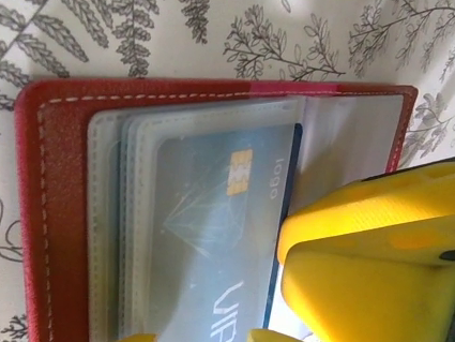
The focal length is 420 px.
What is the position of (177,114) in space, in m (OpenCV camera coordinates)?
(-0.010, -0.011, 0.084)

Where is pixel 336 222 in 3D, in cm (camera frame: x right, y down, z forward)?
(3.2, 1.5, 12.5)

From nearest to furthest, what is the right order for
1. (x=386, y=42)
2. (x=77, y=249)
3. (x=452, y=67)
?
(x=77, y=249)
(x=386, y=42)
(x=452, y=67)

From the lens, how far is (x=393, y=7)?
0.518 ft

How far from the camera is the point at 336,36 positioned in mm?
136

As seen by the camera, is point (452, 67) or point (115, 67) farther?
point (452, 67)

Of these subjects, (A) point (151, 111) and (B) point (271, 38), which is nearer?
(A) point (151, 111)

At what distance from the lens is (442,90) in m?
0.22

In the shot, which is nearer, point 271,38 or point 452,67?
point 271,38

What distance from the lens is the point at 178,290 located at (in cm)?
9.9

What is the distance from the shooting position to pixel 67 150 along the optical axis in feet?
0.24

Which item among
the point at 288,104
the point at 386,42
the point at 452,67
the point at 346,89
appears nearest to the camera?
the point at 288,104

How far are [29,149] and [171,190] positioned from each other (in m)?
0.03

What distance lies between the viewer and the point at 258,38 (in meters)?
0.11

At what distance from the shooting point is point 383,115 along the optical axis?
160mm

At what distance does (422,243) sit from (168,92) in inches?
2.37

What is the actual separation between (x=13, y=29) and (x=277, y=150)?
70 millimetres

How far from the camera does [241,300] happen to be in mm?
123

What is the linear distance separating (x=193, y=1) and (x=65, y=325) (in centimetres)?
7.3

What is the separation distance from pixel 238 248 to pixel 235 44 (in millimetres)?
52

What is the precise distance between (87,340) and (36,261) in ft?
0.08

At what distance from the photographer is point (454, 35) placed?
21.2 centimetres

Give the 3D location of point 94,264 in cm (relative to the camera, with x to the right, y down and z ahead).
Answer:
(-2.7, 1.9, 8.3)
